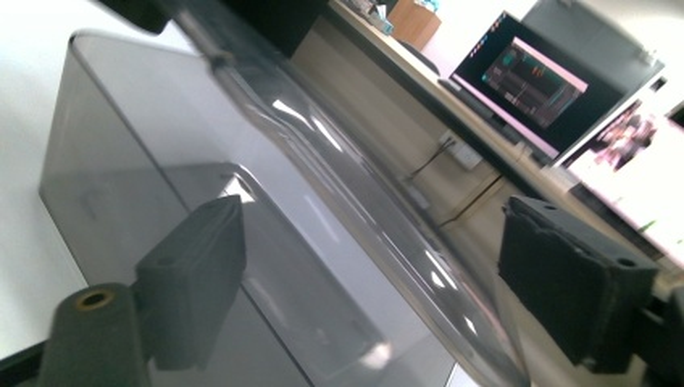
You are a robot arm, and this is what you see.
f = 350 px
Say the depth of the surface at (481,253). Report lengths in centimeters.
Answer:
About 139.9 cm.
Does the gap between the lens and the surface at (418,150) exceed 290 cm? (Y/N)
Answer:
N
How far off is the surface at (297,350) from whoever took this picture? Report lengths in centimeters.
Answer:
Approximately 22.6 cm.
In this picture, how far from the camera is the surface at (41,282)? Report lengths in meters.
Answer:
It's about 0.171 m away.
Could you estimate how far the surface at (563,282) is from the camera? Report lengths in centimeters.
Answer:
It's 7.6 cm away.
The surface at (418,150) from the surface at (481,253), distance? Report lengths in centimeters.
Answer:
Approximately 48.4 cm.
